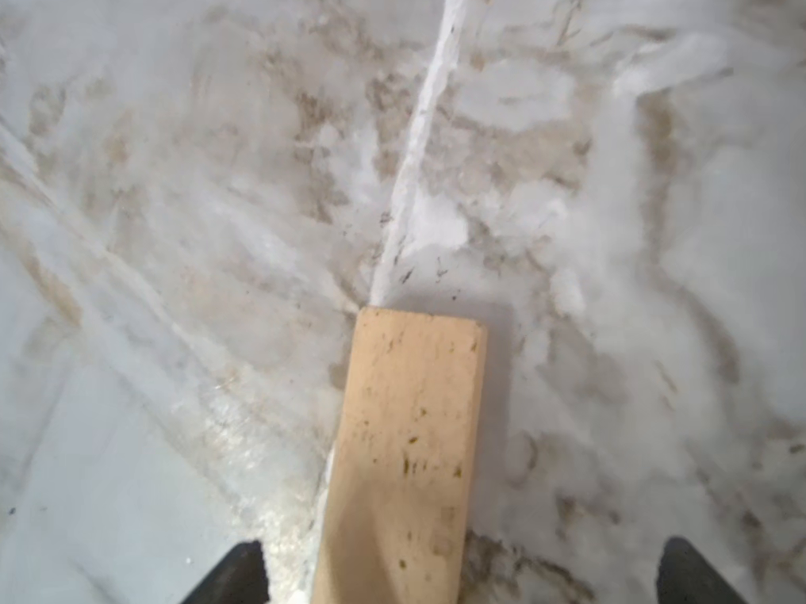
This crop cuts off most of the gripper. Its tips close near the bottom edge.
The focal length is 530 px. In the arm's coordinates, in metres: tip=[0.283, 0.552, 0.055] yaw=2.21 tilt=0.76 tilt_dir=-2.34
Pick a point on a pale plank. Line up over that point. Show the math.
Pale plank: pixel (403, 495)
Where the gripper would land: (483, 542)
Offset right in the picture ≈ -0.016 m
Offset up in the picture ≈ 0.010 m
Picture right, in the arm's axes = (cos(yaw), sin(yaw)) = (cos(2.21), sin(2.21)) = (-0.597, 0.803)
Picture up, in the arm's axes = (-sin(yaw), cos(yaw)) = (-0.803, -0.597)
Move = offset right × picture right + offset up × picture up = -0.016 × (-0.597, 0.803) + 0.010 × (-0.803, -0.597) = (0.002, -0.019) m
New position = tip + move = (0.283, 0.552) + (0.002, -0.019) = (0.285, 0.533) m
Distance to move = √(0.002² + (-0.019)²) = 0.019 m
Lined up before moving (within 0.02 m)? 0.019 < 0.02, so yes
